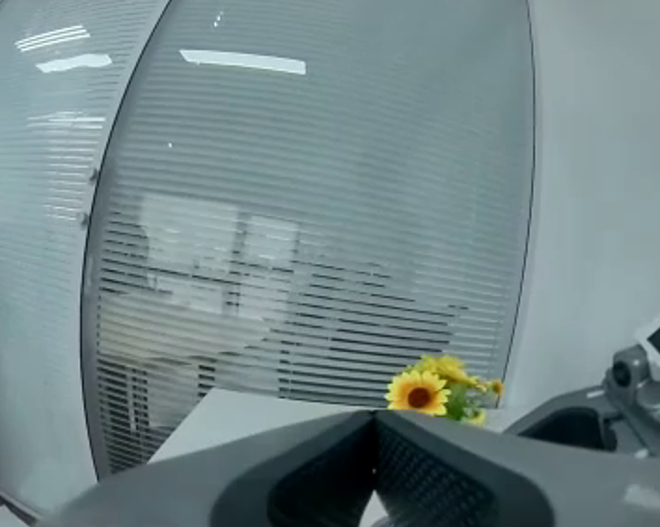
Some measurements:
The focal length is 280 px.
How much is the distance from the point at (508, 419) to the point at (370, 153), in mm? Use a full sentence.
The point at (370, 153) lies at a distance from the point at (508, 419) of about 679 mm.
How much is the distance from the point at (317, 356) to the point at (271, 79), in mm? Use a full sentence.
The point at (271, 79) lies at a distance from the point at (317, 356) of about 646 mm.
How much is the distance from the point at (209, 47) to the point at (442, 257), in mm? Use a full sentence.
The point at (442, 257) lies at a distance from the point at (209, 47) of about 770 mm.
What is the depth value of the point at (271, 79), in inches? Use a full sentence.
The point at (271, 79) sits 23.1 in from the camera.
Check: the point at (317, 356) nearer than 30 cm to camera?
No
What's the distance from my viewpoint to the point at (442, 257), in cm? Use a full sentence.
In camera coordinates, the point at (442, 257) has a depth of 61.0 cm.
